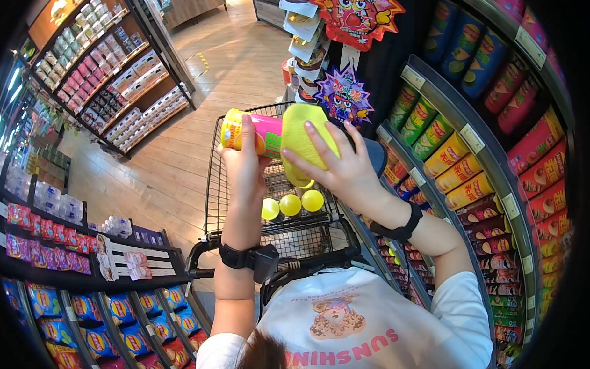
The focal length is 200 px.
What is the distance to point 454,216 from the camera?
18.78 inches

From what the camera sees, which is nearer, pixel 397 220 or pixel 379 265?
pixel 397 220

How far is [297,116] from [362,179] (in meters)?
0.14

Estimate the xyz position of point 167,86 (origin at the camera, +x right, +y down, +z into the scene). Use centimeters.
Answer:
(-146.7, -113.3, 170.5)

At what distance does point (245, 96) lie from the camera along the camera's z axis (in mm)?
1876

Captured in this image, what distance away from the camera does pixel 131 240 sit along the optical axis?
90.7 centimetres

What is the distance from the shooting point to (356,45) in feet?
1.10

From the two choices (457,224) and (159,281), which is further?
(159,281)

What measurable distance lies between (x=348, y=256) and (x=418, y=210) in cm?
22.4

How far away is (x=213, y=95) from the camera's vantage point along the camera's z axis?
6.210 ft

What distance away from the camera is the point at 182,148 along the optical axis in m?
1.71

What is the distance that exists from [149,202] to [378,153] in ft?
6.50

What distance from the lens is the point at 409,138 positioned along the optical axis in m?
0.55

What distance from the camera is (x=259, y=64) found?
1993 mm

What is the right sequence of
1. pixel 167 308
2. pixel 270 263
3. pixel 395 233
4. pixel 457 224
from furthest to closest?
pixel 167 308 → pixel 457 224 → pixel 395 233 → pixel 270 263

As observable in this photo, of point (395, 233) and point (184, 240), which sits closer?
point (395, 233)

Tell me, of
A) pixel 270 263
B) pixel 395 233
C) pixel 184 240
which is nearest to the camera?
pixel 270 263

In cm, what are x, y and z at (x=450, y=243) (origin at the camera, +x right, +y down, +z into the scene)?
(28.4, 11.0, 26.0)

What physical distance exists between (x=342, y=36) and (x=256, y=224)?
43.0cm

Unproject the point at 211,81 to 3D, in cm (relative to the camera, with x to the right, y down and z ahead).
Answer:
(-101.8, -126.4, 201.0)

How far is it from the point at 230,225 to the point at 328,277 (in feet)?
0.79

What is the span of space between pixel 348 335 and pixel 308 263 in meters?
0.28

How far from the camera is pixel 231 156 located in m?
0.28
